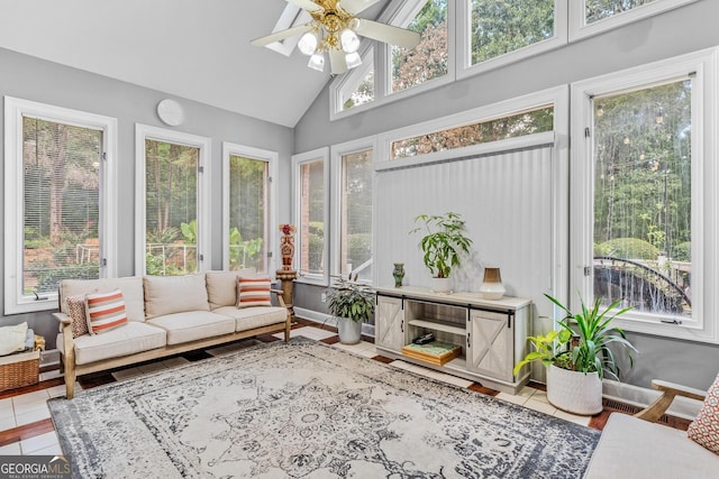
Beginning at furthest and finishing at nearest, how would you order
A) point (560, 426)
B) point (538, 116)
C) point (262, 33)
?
point (262, 33) > point (538, 116) > point (560, 426)

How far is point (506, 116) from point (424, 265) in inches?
68.1

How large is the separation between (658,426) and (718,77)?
95.1 inches

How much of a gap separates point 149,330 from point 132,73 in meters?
2.86

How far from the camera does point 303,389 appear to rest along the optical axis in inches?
121

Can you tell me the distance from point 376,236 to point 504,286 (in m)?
1.65

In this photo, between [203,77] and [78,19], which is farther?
[203,77]

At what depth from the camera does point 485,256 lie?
360cm

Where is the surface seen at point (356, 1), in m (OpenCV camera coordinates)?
(-0.02, -1.55, 2.40)

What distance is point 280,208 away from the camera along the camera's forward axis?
225 inches

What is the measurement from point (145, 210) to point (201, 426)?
9.30 feet

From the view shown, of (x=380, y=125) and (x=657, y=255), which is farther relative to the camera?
(x=380, y=125)

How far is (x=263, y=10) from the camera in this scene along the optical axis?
416cm

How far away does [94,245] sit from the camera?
13.2 ft

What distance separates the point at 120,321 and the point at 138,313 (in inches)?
14.1

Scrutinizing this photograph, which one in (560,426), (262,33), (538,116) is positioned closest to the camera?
(560,426)

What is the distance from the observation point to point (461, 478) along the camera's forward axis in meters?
1.98

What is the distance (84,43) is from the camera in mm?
3666

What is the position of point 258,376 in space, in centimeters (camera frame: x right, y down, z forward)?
(-92, 125, 336)

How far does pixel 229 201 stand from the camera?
16.9 ft

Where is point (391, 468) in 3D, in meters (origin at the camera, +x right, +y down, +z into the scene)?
(0.18, 1.28, 2.06)

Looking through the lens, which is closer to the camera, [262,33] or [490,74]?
[490,74]

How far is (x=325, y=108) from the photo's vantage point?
17.8ft
